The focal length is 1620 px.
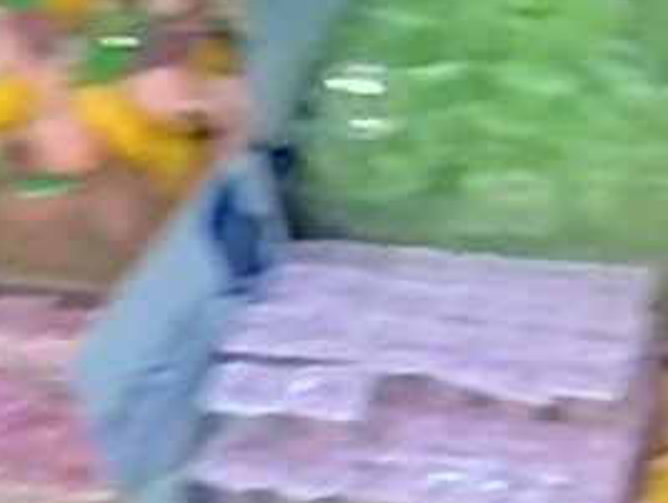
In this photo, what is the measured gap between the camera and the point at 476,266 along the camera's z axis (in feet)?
3.608

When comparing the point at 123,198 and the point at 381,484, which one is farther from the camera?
the point at 123,198

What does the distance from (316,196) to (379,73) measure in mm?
111

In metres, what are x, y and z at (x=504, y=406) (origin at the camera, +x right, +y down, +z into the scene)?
(0.106, 0.097, 1.007)

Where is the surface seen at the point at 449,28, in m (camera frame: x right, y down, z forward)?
(0.080, -0.155, 1.130)

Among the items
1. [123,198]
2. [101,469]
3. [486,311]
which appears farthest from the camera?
[123,198]

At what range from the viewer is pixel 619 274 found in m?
1.064

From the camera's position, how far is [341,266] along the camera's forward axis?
3.660 feet

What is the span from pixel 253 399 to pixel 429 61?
0.275 m

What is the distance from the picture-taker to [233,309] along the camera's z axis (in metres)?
1.071

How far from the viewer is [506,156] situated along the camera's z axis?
3.570 feet

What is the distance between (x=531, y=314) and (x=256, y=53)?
10.43 inches

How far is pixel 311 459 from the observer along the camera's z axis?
1004 millimetres

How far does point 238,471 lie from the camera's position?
101.0 cm

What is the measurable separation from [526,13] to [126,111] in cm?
29.1

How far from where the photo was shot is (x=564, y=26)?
1.143 metres

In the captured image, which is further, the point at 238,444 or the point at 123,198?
the point at 123,198

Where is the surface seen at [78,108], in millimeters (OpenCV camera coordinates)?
(-180, -101, 1173)

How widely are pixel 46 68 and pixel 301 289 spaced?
255 millimetres

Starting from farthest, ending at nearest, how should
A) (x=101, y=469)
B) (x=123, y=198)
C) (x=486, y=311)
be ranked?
(x=123, y=198) > (x=486, y=311) > (x=101, y=469)

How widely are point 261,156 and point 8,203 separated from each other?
222mm

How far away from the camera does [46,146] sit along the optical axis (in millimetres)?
1157

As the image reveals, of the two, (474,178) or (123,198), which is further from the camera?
(123,198)
